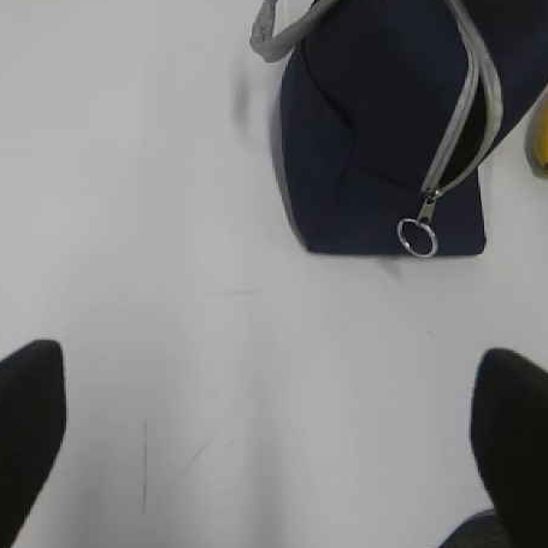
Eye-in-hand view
> Give the horizontal offset in the image from the fingertips to the bag at (x=407, y=107). Tell me briefly.
Something like 7.1cm to the right.
> Would moving the gripper 17cm in its pointing direction leave it still before the bag at (x=407, y=107)? Yes or no?
Yes.
> Compute the up-down displacement of the bag at (x=407, y=107) from the gripper's pointing axis in the gripper's own frame. Tell me briefly.
Estimate: 2.9cm up.
